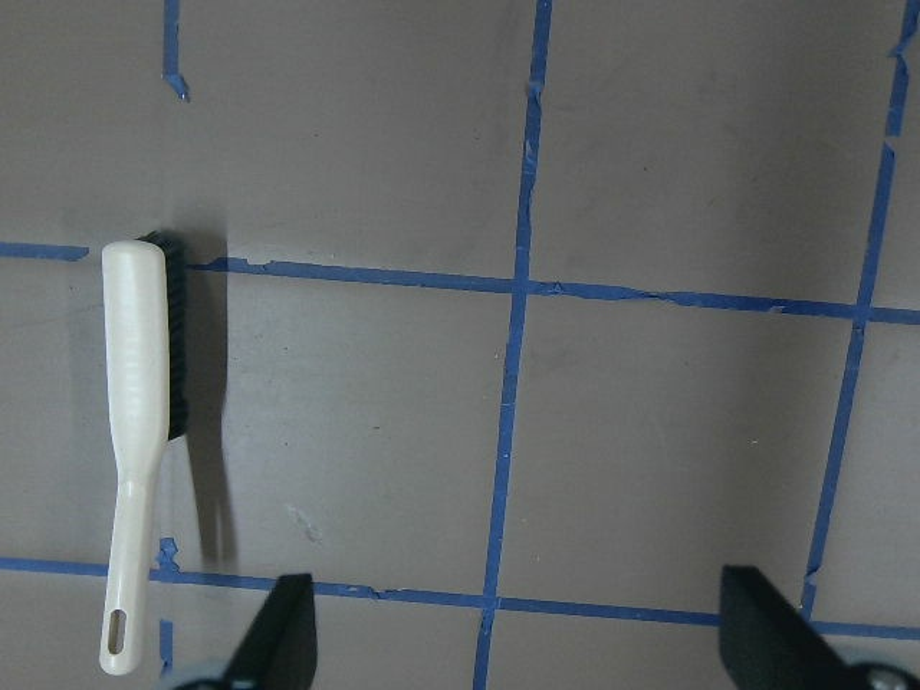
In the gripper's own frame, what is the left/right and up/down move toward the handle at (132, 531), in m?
left by 0.224 metres; down by 0.091 metres
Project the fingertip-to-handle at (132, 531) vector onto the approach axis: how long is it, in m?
0.258 metres
